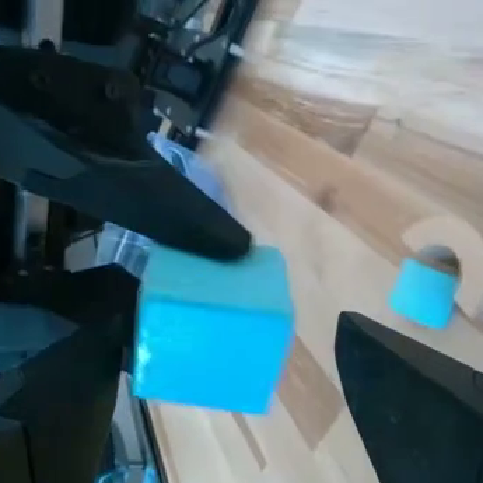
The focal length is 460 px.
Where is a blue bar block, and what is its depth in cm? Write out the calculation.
Position in the image: (216, 305)
Edges: (137, 322), (291, 332)
Size in the image = √((291 - 137)² + (332 - 322)²) = 154 px
Actual size ≈ 3.1 cm
Distance = focal length × actual size / size in the image = 460 × 3.1 / 154 = 9.3 cm
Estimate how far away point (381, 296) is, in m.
0.287
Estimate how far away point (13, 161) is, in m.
0.118
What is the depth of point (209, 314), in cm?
9.2
